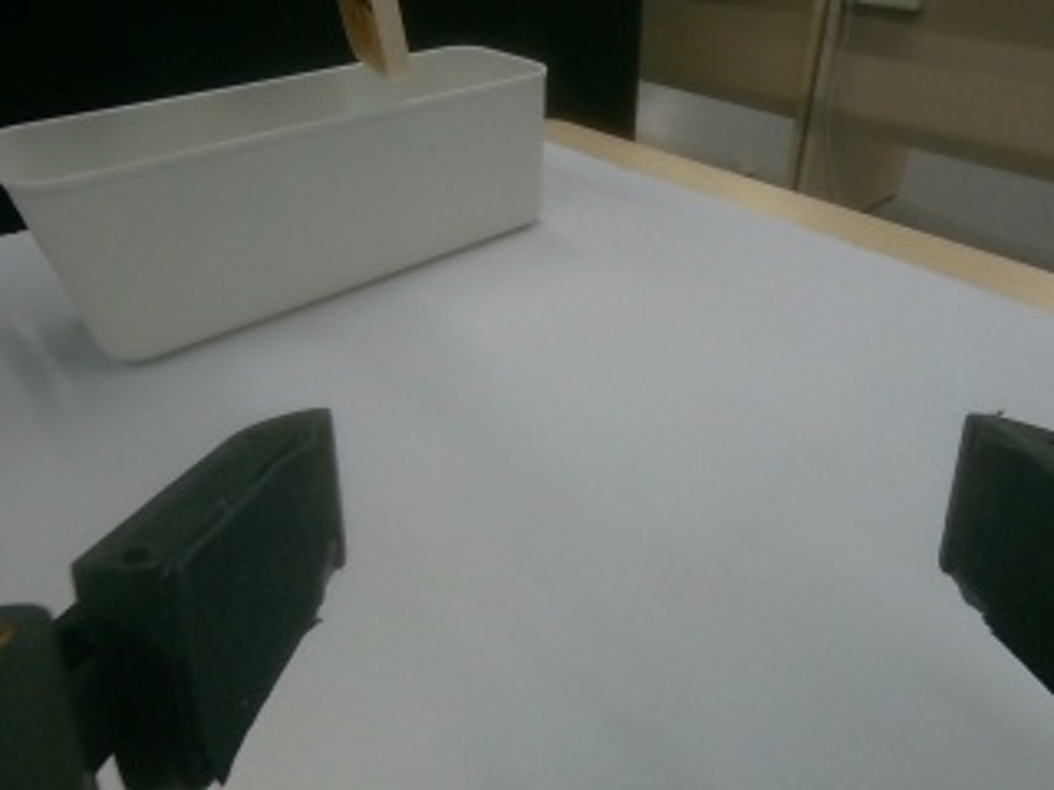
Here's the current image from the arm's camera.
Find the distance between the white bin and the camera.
Around 330 mm

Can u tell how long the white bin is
Around 255 mm

